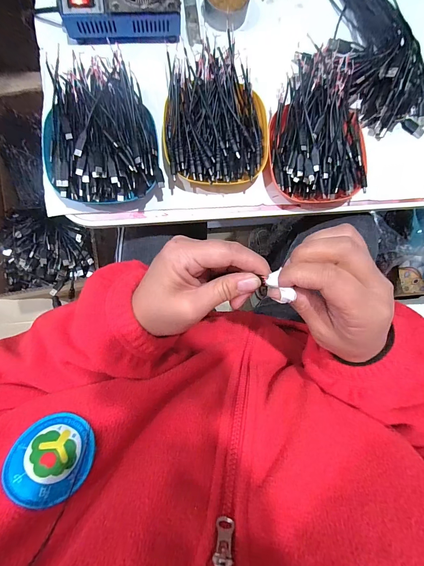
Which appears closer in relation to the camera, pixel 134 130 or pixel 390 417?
pixel 390 417

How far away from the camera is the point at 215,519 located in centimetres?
17.5

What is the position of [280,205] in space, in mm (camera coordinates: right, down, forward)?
(99, -111, 415)

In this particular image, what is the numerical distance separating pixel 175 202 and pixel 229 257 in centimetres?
22.1

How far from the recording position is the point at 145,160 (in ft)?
1.174

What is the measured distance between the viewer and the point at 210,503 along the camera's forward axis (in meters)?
0.180

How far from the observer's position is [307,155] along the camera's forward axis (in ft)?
1.206

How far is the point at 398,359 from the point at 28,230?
719mm

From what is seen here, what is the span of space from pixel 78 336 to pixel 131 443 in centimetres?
9.7

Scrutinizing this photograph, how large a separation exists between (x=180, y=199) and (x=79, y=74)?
18.7 centimetres

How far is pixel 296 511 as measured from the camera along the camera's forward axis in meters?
0.184

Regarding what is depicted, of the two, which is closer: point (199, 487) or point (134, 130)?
point (199, 487)

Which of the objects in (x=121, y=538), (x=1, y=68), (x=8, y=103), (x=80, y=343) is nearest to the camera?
(x=121, y=538)

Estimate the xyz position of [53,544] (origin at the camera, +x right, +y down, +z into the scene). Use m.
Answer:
(-0.088, 0.145, 0.161)

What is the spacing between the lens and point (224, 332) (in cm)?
33.1

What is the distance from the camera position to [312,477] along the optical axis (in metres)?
0.204

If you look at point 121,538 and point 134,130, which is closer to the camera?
point 121,538

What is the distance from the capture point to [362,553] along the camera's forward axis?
0.161 metres

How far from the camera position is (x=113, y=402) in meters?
0.215

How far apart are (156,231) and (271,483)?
1.250ft

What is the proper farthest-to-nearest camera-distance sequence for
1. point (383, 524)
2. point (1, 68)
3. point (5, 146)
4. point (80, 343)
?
point (1, 68) → point (5, 146) → point (80, 343) → point (383, 524)

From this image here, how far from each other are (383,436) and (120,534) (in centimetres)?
21.0

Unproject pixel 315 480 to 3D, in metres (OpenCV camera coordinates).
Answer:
(0.072, 0.138, 0.202)
